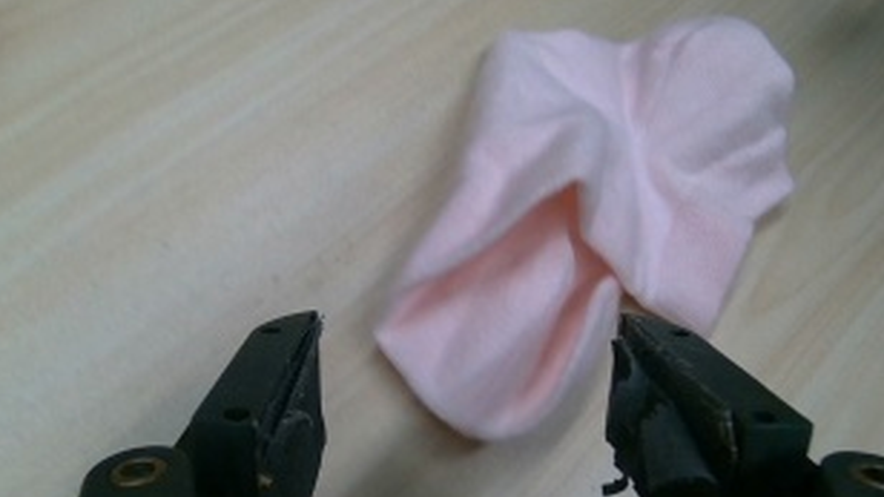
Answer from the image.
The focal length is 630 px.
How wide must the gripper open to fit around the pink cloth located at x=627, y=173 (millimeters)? 78 millimeters
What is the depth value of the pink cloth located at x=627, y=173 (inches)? 6.7 inches
